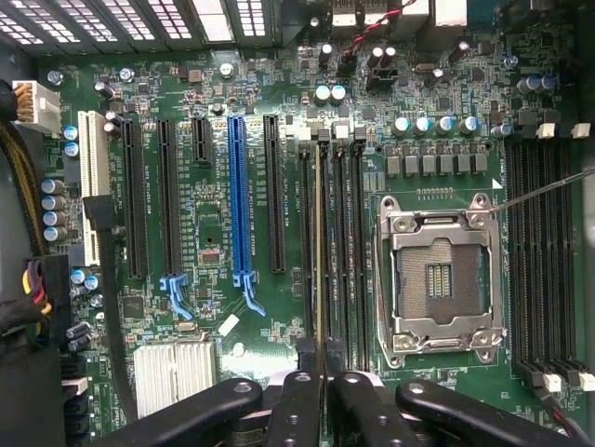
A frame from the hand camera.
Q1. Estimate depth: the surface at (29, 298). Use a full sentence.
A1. The distance between the lens and the surface at (29, 298) is 16.5 cm.

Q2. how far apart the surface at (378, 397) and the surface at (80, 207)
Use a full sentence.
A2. Taking depth into account, the surface at (378, 397) and the surface at (80, 207) are 20.0 cm apart.

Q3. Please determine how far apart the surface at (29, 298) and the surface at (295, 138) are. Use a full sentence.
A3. Between the surface at (29, 298) and the surface at (295, 138), the distance is 15.7 cm.

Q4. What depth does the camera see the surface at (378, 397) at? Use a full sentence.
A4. Seen from the camera, the surface at (378, 397) lies at a depth of 9.8 cm.

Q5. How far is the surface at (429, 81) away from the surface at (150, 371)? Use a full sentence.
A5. The Euclidean distance from the surface at (429, 81) to the surface at (150, 371) measures 23.5 cm.

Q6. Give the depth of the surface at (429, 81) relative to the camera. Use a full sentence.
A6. The surface at (429, 81) appears at a camera distance of 21.7 cm.

